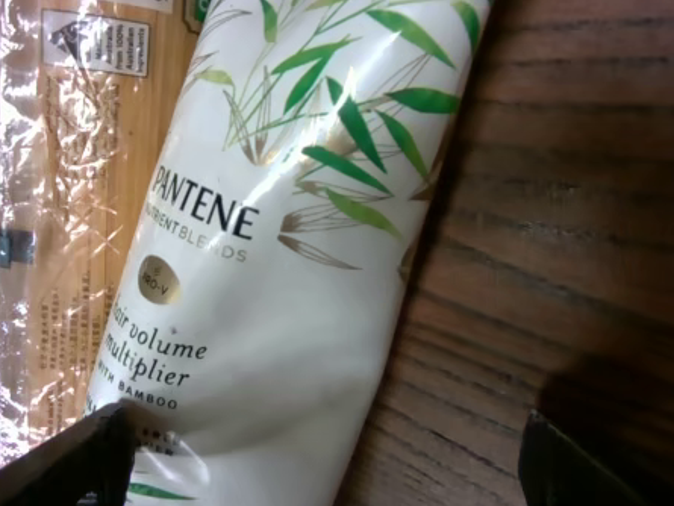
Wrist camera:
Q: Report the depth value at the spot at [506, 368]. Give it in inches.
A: Approx. 4.0 inches.
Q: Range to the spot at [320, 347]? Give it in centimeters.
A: Approx. 9.5 centimeters.
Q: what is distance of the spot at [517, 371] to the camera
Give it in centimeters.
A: Approx. 9.9 centimeters.
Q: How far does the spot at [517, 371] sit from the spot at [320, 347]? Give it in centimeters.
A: Approx. 4.0 centimeters.
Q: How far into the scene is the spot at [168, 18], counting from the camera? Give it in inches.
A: Approx. 4.4 inches.
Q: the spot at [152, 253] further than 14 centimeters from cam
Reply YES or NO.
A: NO.
